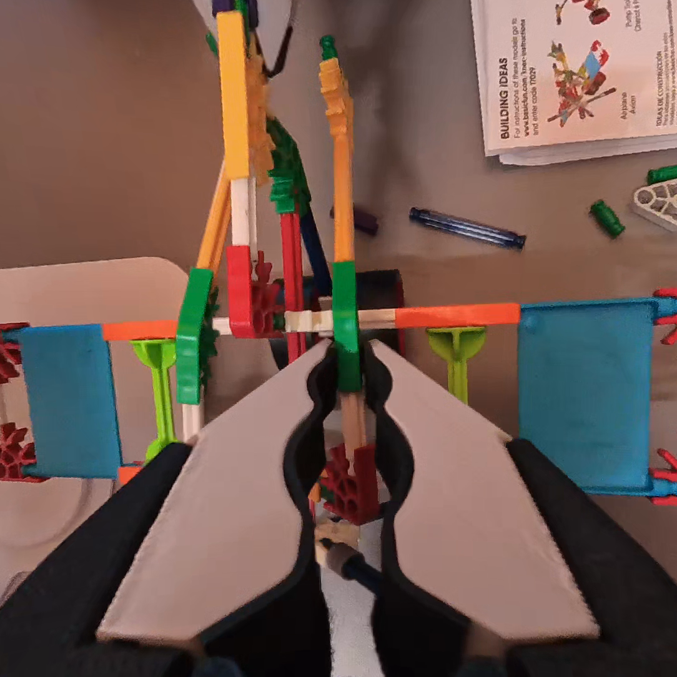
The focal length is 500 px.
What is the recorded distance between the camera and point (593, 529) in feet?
0.237

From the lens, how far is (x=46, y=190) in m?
0.297

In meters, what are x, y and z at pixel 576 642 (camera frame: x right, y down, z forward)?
(0.030, 0.038, 0.057)

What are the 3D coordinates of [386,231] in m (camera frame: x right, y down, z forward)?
(0.025, -0.049, 0.254)

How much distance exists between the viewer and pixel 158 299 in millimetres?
266

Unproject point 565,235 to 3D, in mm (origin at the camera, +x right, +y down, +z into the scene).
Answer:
(106, -45, 236)

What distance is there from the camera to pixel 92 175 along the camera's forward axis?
29.3cm

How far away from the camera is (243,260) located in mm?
149

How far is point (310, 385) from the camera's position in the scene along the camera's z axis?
112 mm

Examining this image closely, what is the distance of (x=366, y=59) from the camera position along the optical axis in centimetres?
27.7

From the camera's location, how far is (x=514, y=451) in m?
0.089

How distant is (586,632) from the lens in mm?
58
